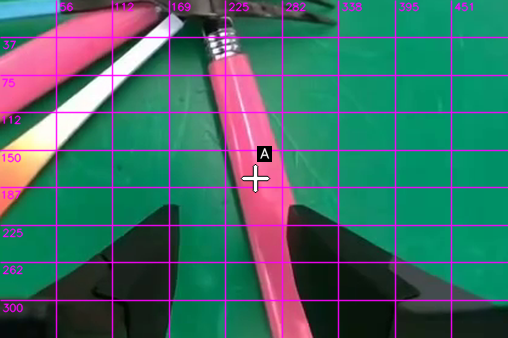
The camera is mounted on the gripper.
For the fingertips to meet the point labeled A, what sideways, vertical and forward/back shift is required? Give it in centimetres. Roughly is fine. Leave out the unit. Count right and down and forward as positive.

(+1, +0, +2)

